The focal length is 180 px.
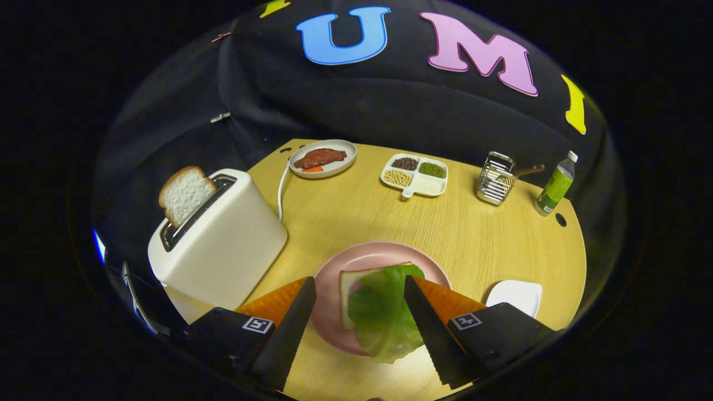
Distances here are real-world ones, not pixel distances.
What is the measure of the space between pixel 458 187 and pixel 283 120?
76.4 cm

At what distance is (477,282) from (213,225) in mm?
391

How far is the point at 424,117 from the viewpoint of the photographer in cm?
48.8

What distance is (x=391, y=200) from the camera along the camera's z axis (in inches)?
15.48

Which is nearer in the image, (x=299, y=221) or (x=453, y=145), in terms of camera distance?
(x=299, y=221)

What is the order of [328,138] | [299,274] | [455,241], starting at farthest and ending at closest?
[328,138], [455,241], [299,274]

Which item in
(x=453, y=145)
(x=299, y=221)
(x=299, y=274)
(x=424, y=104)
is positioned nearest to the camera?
(x=299, y=274)

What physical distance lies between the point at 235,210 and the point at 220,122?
840mm

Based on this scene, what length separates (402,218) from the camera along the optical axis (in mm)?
354

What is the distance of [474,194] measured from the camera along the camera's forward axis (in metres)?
0.40

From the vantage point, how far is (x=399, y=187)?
404 millimetres

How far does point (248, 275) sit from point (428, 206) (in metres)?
0.37

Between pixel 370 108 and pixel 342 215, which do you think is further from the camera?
pixel 370 108

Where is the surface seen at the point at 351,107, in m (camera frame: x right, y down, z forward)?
(-0.037, -0.402, 0.546)

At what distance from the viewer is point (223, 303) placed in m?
0.17

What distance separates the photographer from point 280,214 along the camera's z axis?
0.37m

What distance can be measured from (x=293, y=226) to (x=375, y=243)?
175mm

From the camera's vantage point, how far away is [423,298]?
0.339ft

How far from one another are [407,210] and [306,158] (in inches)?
13.73

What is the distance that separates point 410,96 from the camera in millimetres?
446

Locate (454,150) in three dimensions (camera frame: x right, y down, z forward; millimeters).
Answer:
(314, -224, 533)

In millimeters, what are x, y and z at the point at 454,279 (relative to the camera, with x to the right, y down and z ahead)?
(149, 133, 247)
